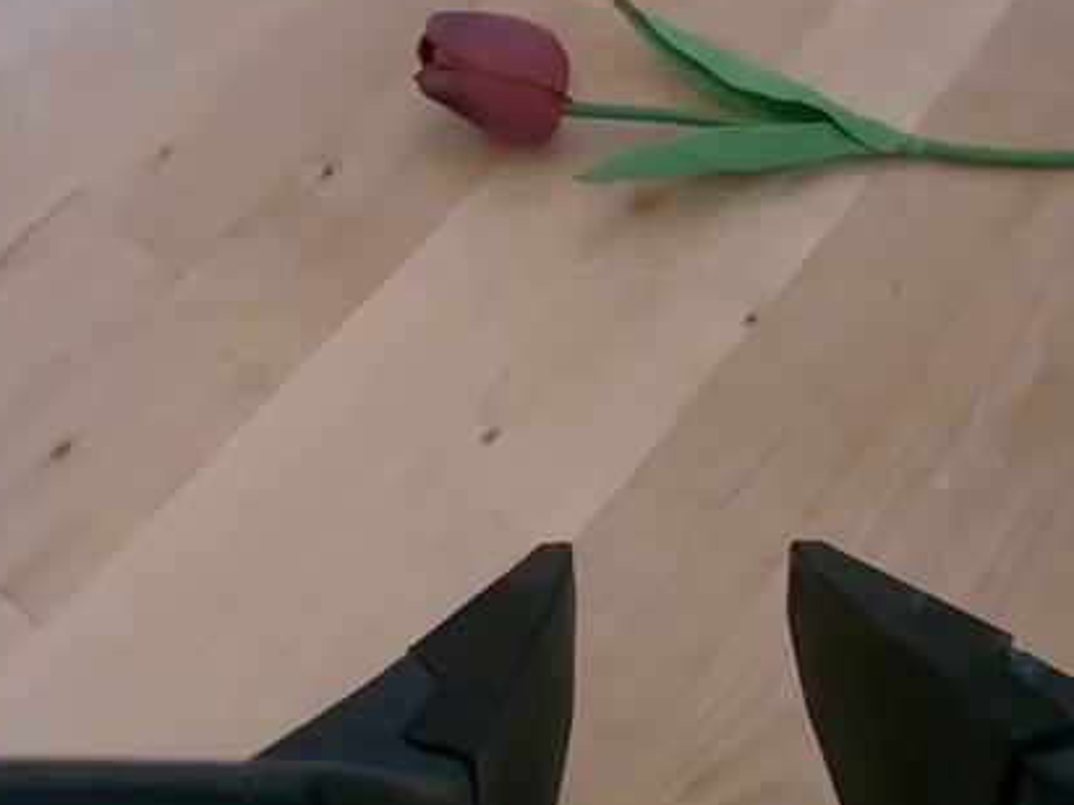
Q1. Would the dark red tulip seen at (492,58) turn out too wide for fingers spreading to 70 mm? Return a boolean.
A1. false

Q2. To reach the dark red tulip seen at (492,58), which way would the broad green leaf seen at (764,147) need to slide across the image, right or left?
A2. left

